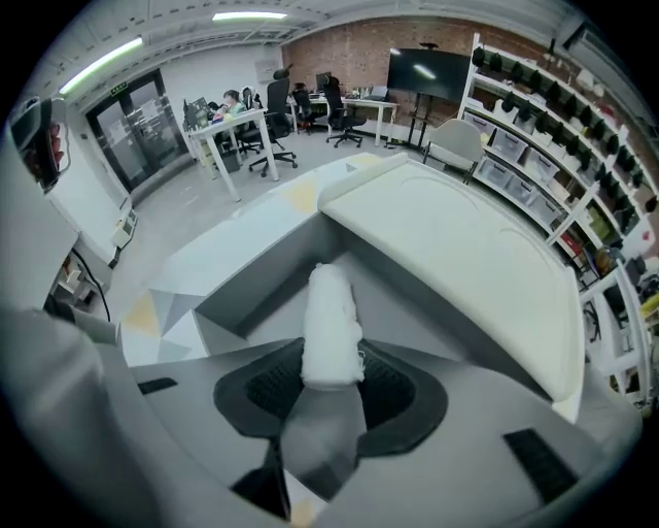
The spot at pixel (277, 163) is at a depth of 192.4 centimeters.
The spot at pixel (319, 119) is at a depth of 303.1 centimeters.
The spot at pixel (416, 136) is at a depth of 213.5 centimeters.
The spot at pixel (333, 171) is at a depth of 29.0 centimeters.
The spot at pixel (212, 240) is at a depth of 19.8 centimeters.
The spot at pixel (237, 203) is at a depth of 139.5 centimeters.
